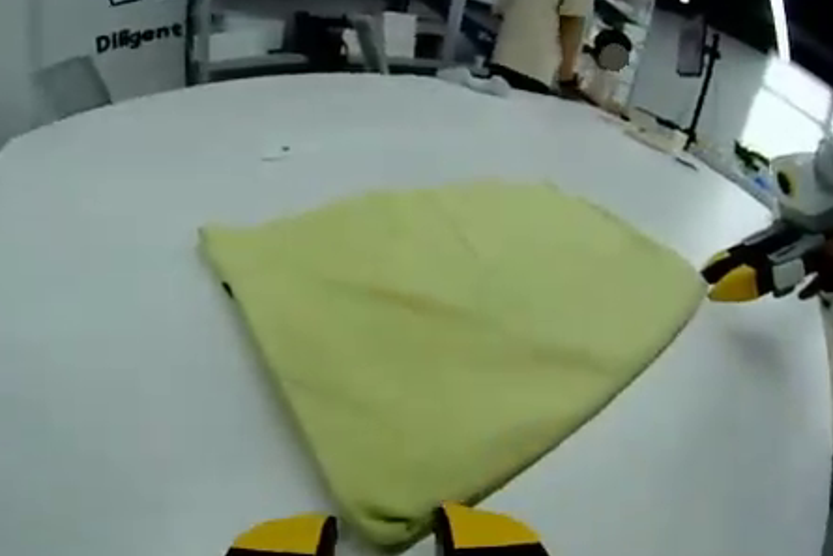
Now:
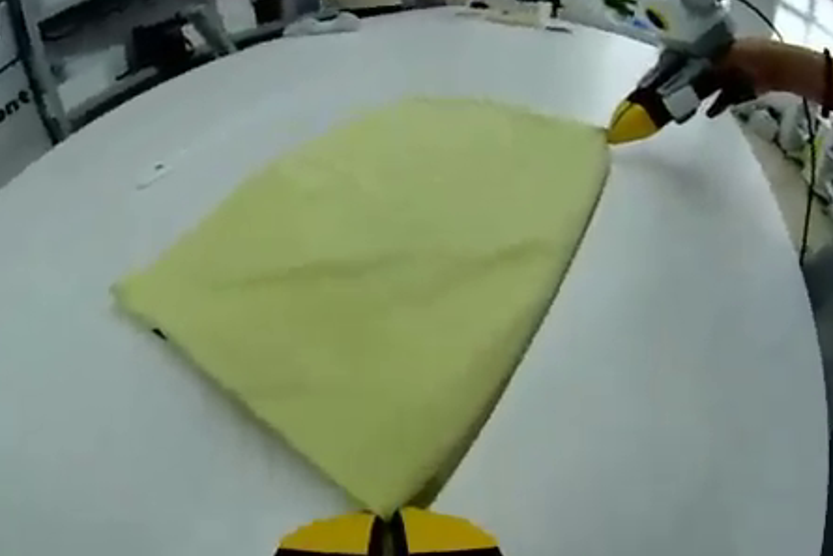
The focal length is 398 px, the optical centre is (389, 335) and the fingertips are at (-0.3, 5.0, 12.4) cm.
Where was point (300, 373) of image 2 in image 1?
[345, 382]
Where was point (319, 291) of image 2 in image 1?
[397, 320]
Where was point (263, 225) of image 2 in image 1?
[365, 241]
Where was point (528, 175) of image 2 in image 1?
[619, 291]
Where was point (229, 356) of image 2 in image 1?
[286, 339]
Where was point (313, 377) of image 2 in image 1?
[356, 390]
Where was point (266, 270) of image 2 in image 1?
[355, 281]
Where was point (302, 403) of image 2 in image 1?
[337, 410]
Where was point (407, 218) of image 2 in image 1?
[500, 289]
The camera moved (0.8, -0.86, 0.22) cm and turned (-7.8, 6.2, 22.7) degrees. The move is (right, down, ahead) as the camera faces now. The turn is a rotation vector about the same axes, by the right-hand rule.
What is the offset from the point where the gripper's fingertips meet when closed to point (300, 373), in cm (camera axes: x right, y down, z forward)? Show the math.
Same point in image 1: (345, 382)
Lens distortion: small
Corrected for the turn = (345, 382) rotated by (7.8, -6.2, -22.7) degrees = (314, 351)
Disparity in y = 351 - 373 = -22 px
Pixels from centre = 351 - 335 = 16 px
Depth = (focal length * move down - pixels from centre * move ahead) / disparity = (398 * (-0.86) - 16 * 0.22) / (-22) = (-342.28 - 3.52) / (-22) = -345.8 / (-22) = 15.7 cm
Right of the camera = (x - centre x) * depth / focal length = (300 - 389) * 15.7 / 398 = -3.5 cm
Down from the camera = (y - centre y) * depth / focal length = (373 - 335) * 15.7 / 398 = 1.5 cm
Offset = (right, down, depth) - fingertips = (-3.5, 1.5, 15.7) - (-0.3, 5.0, 12.4) = (-3.2, -3.5, 3.3) cm
Between the fingers? no
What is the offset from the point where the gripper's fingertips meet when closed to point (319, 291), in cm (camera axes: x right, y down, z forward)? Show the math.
Same point in image 1: (397, 320)
Lens distortion: small
Corrected for the turn = (397, 320) rotated by (7.8, -6.2, -22.7) degrees = (337, 273)
Disparity in x = 337 - 319 = 18 px
Pixels from centre = 337 - 389 = -52 px
Depth = (focal length * move right - pixels from centre * move ahead) / disparity = (398 * 0.8 - (-52) * 0.22) / 18 = (318.4 - (-11.44)) / 18 = 329.84 / 18 = 18.3 cm
Right of the camera = (x - centre x) * depth / focal length = (319 - 389) * 18.3 / 398 = -3.2 cm
Down from the camera = (y - centre y) * depth / focal length = (291 - 335) * 18.3 / 398 = -2.0 cm
Offset = (right, down, depth) - fingertips = (-3.2, -2.0, 18.3) - (-0.3, 5.0, 12.4) = (-2.9, -7.0, 5.9) cm
Between the fingers? no
